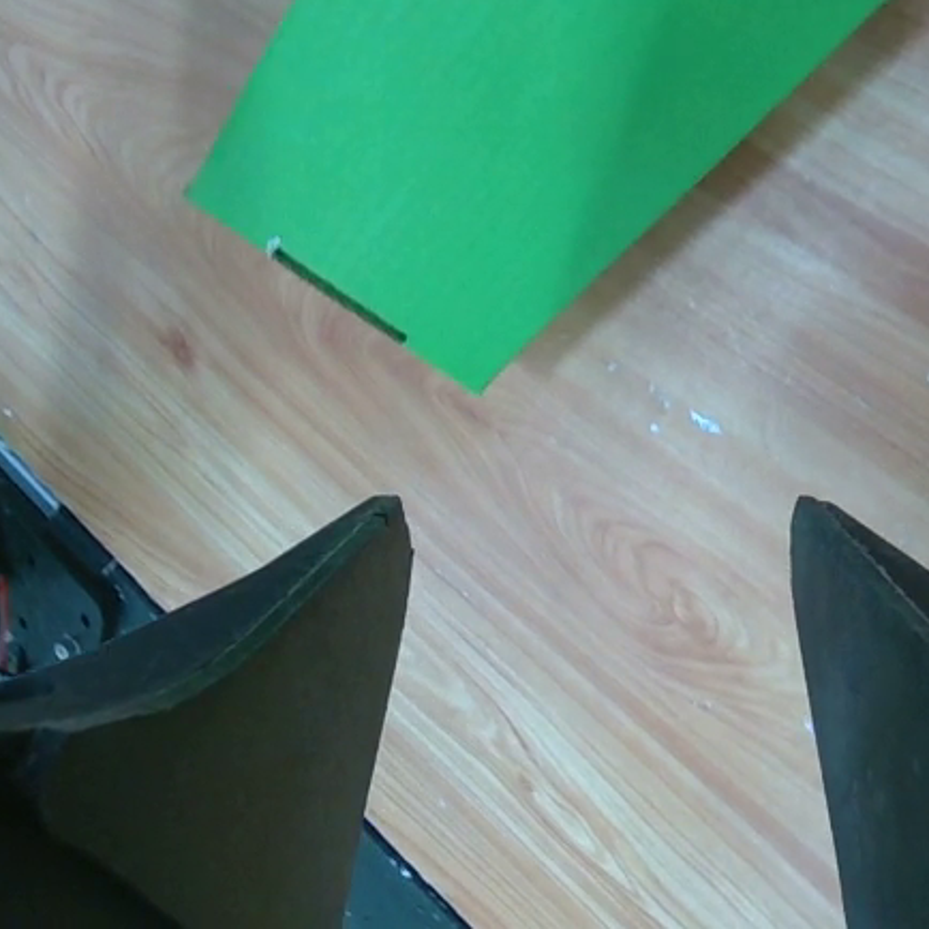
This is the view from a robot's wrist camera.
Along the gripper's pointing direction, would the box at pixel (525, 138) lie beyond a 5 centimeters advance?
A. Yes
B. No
A.

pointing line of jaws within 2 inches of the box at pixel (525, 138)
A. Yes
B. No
A.

